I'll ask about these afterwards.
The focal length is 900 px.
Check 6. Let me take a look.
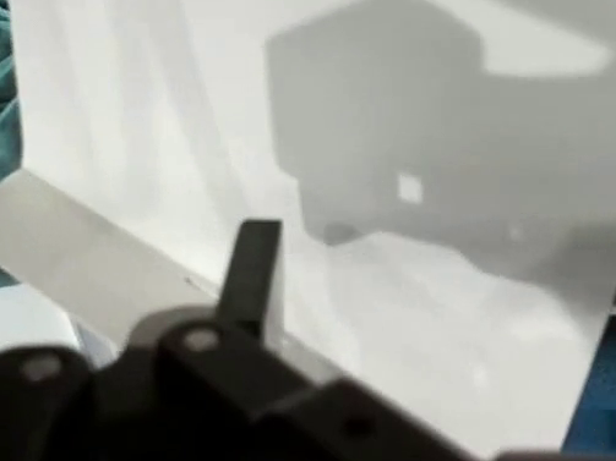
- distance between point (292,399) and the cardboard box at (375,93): 7 cm
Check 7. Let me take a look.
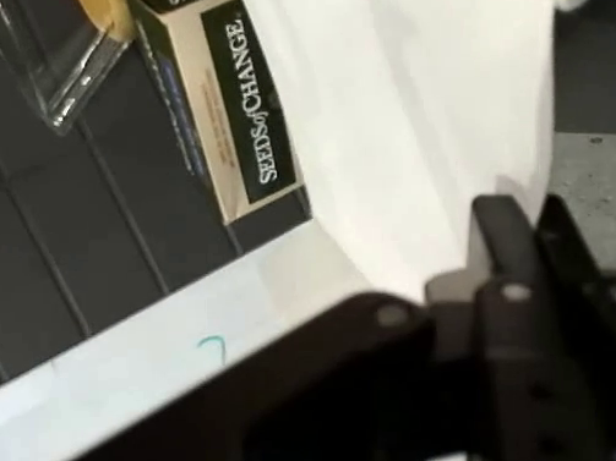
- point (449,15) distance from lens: 17 cm
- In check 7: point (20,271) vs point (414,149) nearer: Point (414,149)
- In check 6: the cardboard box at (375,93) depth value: 15 cm
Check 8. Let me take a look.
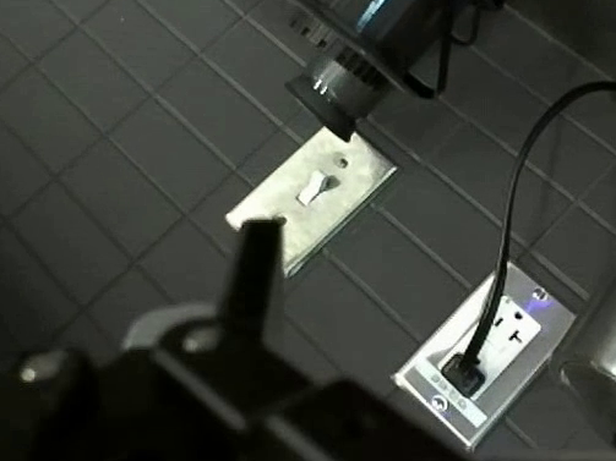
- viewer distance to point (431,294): 59 cm
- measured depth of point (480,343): 56 cm
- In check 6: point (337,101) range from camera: 16 cm
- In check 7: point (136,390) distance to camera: 67 cm
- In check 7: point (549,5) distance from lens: 14 cm
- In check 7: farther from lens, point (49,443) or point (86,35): Point (49,443)
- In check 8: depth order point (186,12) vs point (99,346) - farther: Point (186,12)
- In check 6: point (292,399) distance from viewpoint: 10 cm
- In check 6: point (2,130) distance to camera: 58 cm
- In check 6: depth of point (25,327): 70 cm
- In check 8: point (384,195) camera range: 63 cm
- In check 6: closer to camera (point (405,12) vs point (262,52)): Point (405,12)
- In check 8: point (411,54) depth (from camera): 51 cm
